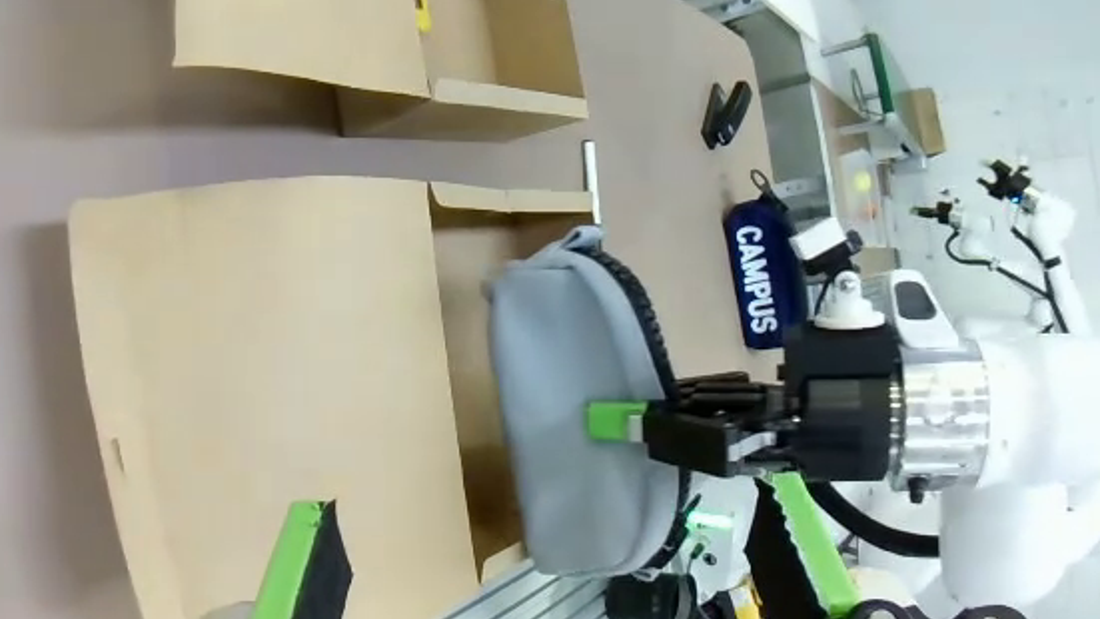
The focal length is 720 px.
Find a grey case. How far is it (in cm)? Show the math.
Pixel: (561, 394)
Endpoints: (562, 238), (626, 573)
Apparent size = sqrt((626 - 562)^2 + (573 - 238)^2) = 341 px
Physical size ≈ 21.2 cm
Depth = focal length * physical size / apparent size = 720 * 21.2 / 341 = 44.8 cm
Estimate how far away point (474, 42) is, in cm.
58.3
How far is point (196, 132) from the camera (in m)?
0.387
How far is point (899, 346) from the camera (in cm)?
35.8
